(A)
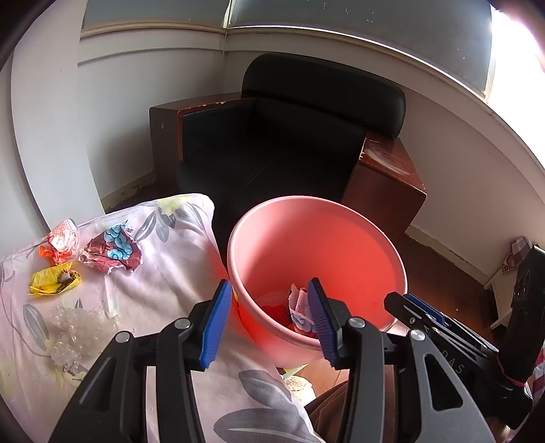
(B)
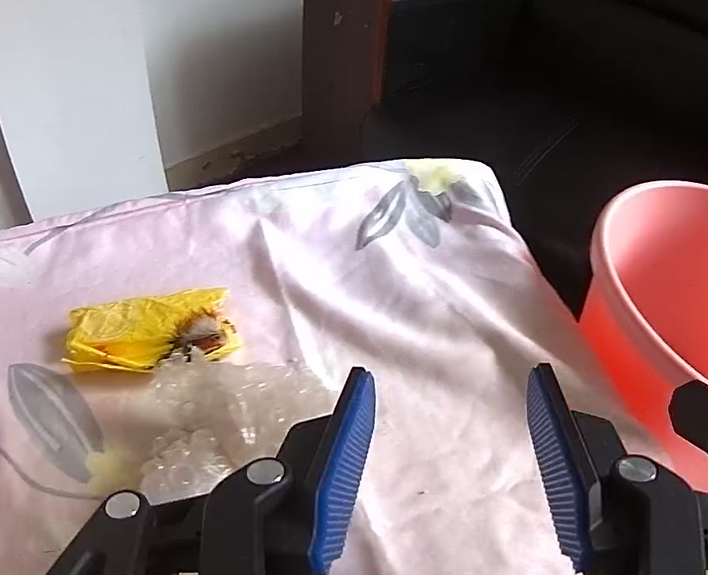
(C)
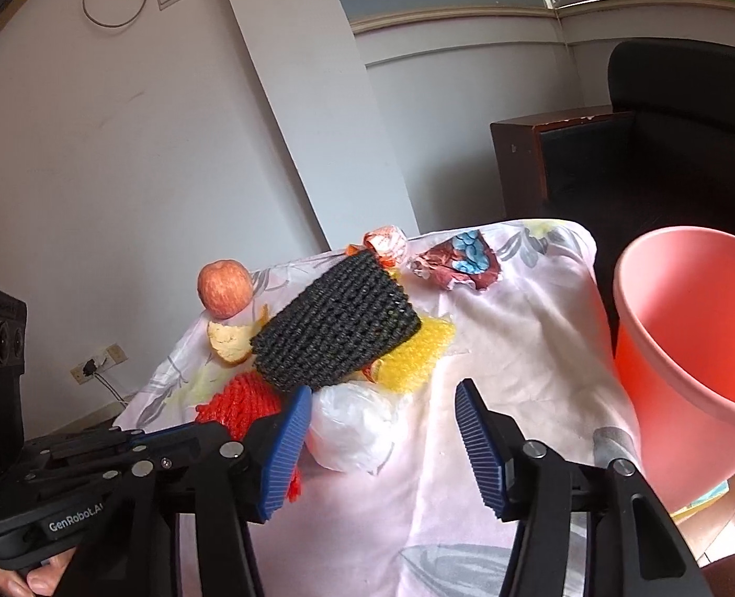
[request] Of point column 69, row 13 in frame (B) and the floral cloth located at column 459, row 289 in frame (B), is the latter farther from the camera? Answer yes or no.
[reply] No.
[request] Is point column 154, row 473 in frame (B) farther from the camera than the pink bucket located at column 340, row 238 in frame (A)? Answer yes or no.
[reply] No.
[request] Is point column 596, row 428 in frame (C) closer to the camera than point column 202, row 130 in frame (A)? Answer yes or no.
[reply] Yes.
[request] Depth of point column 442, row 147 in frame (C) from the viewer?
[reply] Roughly 109.3 cm.
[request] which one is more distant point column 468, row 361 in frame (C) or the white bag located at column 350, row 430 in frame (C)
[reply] Point column 468, row 361 in frame (C).
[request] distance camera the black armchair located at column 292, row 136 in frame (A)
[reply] Roughly 86.6 cm.
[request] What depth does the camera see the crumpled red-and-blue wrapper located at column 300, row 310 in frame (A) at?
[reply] Roughly 30.0 cm.
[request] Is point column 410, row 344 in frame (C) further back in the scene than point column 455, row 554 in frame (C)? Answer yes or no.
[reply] Yes.
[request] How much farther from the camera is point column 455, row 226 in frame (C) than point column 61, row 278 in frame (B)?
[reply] 99.7 cm.
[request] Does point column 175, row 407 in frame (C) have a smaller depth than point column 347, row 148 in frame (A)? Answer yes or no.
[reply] Yes.
